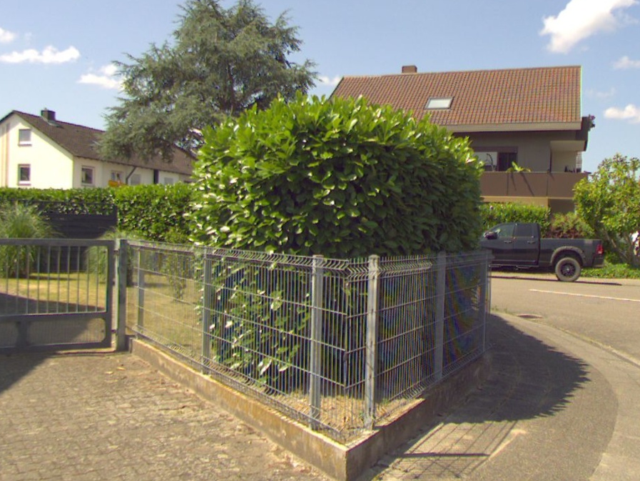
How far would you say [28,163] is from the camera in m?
51.3

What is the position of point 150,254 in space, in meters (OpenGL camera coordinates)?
(-1.78, -0.14, -7.43)

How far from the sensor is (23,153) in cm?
5144

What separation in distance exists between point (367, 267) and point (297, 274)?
2.22ft

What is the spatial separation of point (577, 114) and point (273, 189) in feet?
105

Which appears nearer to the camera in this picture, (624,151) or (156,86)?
(624,151)

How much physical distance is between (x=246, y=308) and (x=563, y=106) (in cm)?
3291

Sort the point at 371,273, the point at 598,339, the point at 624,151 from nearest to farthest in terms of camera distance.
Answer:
the point at 371,273 < the point at 598,339 < the point at 624,151

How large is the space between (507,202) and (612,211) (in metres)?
4.17

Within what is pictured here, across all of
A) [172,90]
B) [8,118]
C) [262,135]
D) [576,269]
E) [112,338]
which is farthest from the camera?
[8,118]

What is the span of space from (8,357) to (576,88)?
34688mm

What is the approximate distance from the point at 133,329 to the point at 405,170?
153 inches

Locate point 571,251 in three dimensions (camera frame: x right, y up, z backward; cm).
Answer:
(894, -35, -2530)

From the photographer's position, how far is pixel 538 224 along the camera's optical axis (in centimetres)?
2564

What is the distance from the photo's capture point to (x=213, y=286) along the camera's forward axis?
596 cm

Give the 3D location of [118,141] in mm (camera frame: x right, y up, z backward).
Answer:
(-9650, 4545, -33848)

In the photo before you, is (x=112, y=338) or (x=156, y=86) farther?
(x=156, y=86)

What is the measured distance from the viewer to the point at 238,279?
6.02m

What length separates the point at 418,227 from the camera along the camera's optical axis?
19.7 feet

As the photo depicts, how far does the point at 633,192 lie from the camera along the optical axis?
94.4 feet

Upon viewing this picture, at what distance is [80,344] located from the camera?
766 cm

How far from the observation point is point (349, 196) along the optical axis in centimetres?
541

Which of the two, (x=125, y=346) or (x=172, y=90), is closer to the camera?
(x=125, y=346)
